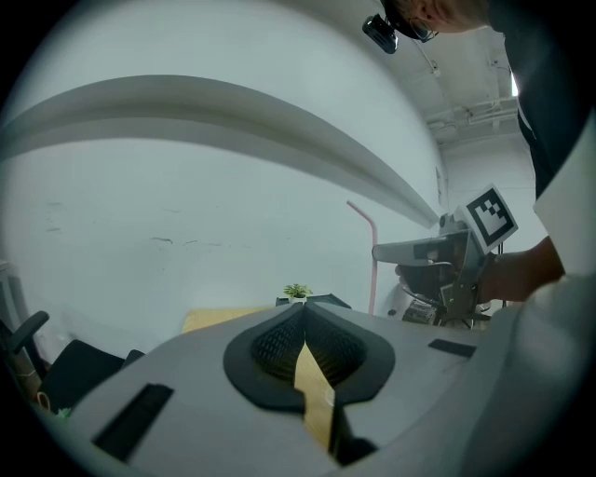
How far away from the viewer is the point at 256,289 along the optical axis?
52.4cm

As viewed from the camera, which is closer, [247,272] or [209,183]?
[209,183]

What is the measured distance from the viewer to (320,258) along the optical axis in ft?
2.20

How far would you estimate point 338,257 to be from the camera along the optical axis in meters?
0.73

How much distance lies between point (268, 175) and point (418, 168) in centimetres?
131.1

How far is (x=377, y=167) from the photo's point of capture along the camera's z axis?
713mm

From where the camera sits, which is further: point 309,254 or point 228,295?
point 309,254

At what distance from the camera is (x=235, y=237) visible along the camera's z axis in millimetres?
479

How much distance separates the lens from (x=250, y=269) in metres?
0.51

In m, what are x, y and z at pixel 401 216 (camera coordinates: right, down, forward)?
(0.933, -0.188, 1.113)

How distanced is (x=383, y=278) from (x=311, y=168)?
976mm

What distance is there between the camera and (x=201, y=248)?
423 mm

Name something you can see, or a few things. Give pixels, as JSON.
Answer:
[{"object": "straw", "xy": [374, 282]}]

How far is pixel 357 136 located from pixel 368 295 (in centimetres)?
98.6

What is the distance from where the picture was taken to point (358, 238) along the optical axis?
2.641 feet

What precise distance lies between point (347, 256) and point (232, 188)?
0.66 metres

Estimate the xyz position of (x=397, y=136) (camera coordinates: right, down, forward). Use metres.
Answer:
(0.680, -0.704, 0.738)

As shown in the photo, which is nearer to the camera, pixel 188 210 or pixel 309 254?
pixel 188 210
